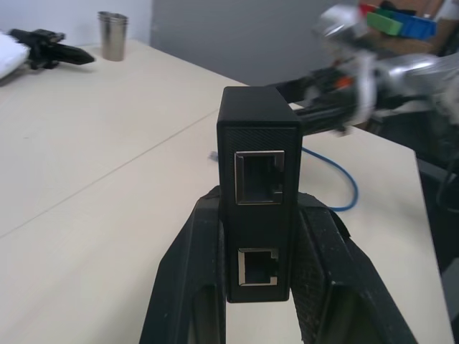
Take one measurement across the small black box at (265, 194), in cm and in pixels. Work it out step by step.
Real size ≈ 2.0 cm
Edge pixels: (221, 194), (297, 194)
Apparent size = 297 − 221 = 76 px
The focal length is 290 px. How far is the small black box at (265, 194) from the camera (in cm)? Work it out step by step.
Depth = focal length × real size / apparent size = 290 × 2.0 / 76 = 7.6 cm
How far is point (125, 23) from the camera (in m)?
0.595
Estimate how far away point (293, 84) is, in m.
0.329
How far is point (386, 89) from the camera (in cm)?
28.1
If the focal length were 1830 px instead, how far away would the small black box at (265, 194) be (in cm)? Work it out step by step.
Depth = focal length × real size / apparent size = 1830 × 2.0 / 76 = 48.2 cm
